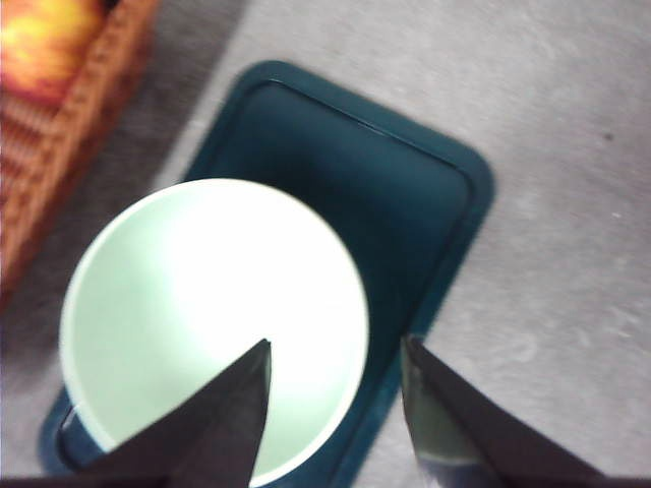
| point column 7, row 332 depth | 26.6 centimetres. |
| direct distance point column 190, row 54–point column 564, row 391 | 28.3 centimetres. |
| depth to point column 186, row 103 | 27.5 centimetres. |
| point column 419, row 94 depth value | 26.5 centimetres. |
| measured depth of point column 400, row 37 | 26.9 centimetres. |
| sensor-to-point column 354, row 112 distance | 26.1 centimetres. |
